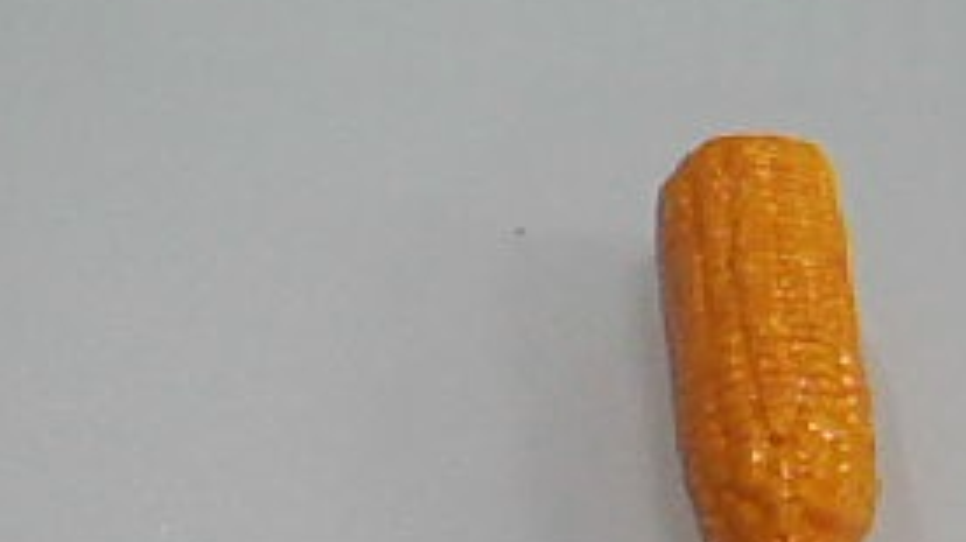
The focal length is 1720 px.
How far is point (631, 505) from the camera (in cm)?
36.6
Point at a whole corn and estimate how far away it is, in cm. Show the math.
Pixel: (757, 298)
Opposite edges: (673, 372), (858, 350)
Size in pixels = √((858 − 673)² + (372 − 350)²) = 186 px
Actual size ≈ 3.8 cm
Depth = focal length × actual size ÷ size in pixels = 1720 × 3.8 ÷ 186 = 35.1 cm
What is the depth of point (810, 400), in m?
0.34
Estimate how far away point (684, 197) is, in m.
0.40
